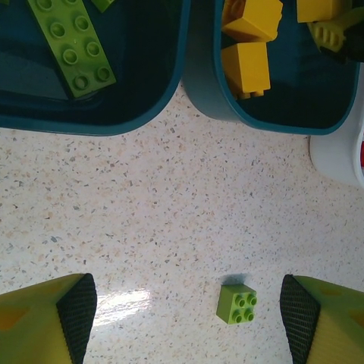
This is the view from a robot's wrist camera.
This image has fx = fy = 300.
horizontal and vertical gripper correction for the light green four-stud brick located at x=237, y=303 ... right by 47mm, down by 158mm
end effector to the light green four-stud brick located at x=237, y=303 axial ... 130mm
